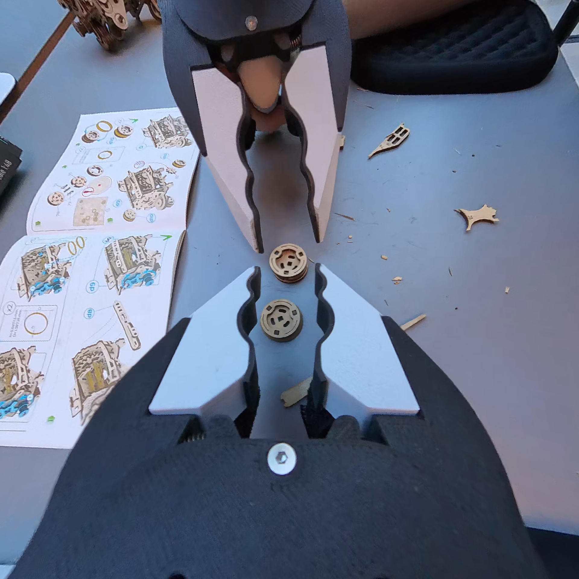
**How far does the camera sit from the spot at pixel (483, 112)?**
The camera is 21.6 centimeters from the spot at pixel (483, 112).

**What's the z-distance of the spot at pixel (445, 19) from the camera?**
Somewhere near 24.0 centimeters.

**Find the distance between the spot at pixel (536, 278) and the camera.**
16.1 centimeters from the camera.

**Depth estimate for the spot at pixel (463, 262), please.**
Its depth is about 16.9 centimeters.

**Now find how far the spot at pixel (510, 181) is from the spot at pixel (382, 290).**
roughly 13.9 centimeters

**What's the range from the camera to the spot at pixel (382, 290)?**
The camera is 16.7 centimeters from the spot at pixel (382, 290).

